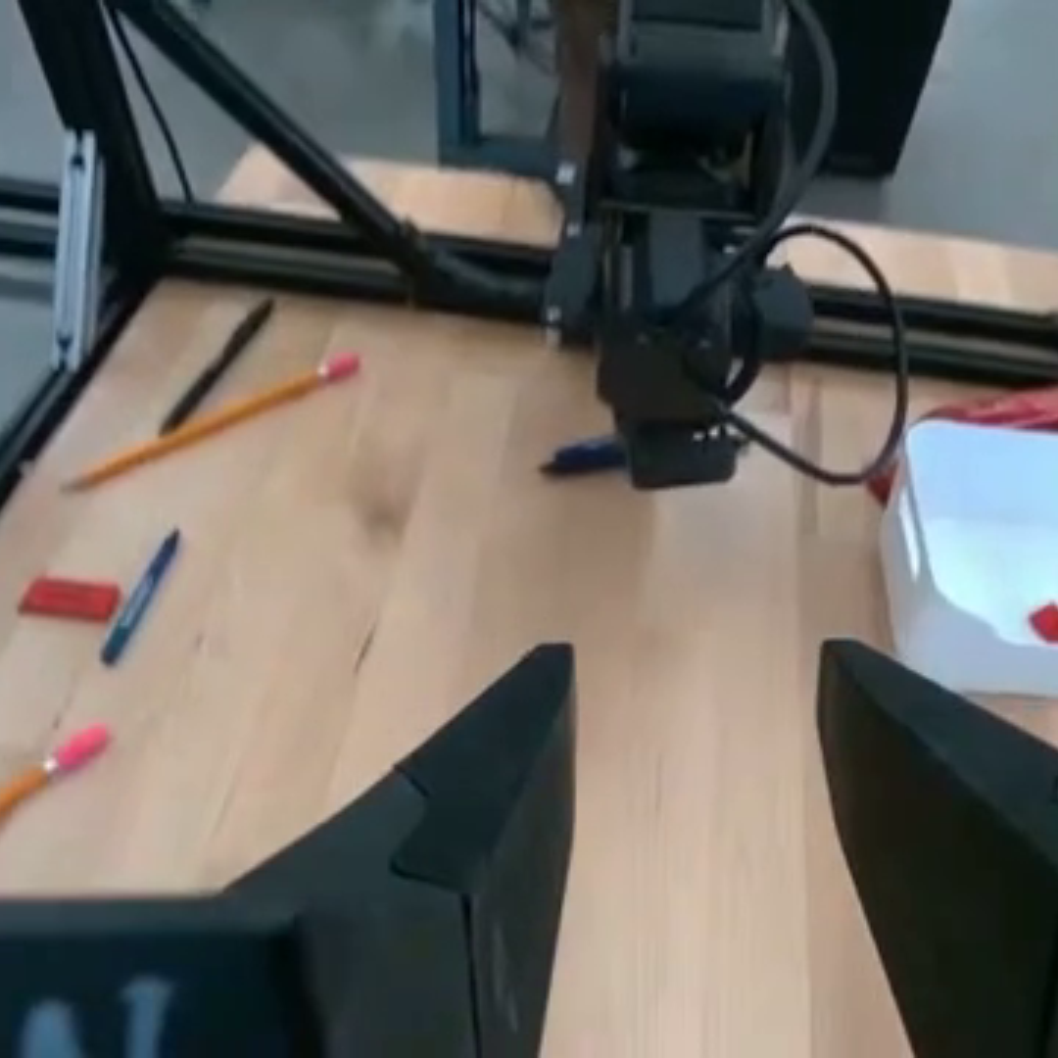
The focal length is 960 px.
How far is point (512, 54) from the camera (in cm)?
251.4
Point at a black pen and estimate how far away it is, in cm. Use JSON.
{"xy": [254, 321], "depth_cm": 67.8}
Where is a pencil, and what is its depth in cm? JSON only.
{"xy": [339, 368], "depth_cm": 65.4}
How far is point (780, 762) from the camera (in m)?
0.50
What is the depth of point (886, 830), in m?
0.09
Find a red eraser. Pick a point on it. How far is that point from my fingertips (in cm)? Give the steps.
Where the fingertips would meet: pixel (717, 688), depth ≈ 10.9 cm
Red eraser: pixel (77, 601), depth ≈ 51.7 cm
Forward = object depth - fingertip depth = 51.7 - 10.9 = 40.8 cm
Right of the fingertips ≈ -30.9 cm
Down from the fingertips ≈ 2.3 cm
Straight-line distance = sqrt(forward^2 + right^2 + down^2) = sqrt(40.8^2 + (-30.9)^2 + 2.3^2) = 51.2 cm
